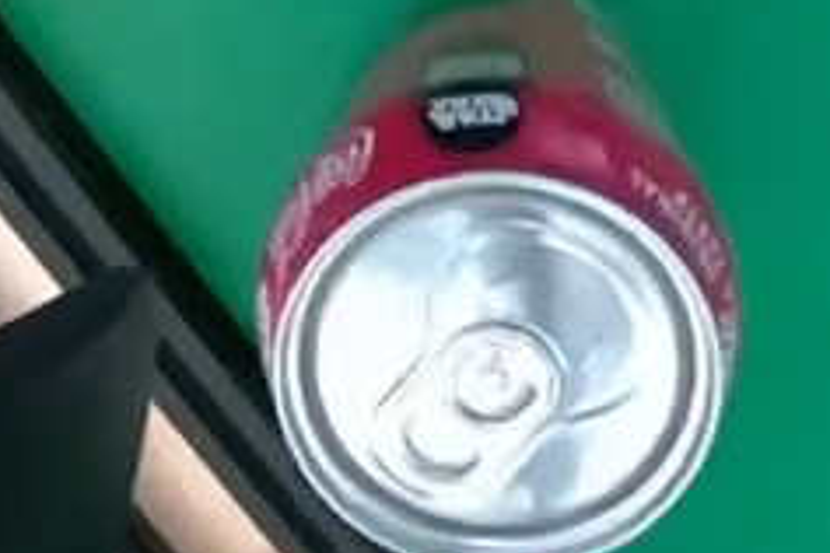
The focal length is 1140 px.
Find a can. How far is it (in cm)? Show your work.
Pixel: (495, 271)
Edges: (282, 426), (699, 183)
Size in the image = √((699 - 282)² + (426 - 183)²) = 483 px
True size ≈ 5.6 cm
Distance from the camera = focal length · true size / size in the image = 1140 · 5.6 / 483 = 13.2 cm
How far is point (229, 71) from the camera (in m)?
0.24
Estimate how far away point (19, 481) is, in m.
0.08
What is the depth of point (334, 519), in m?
0.25
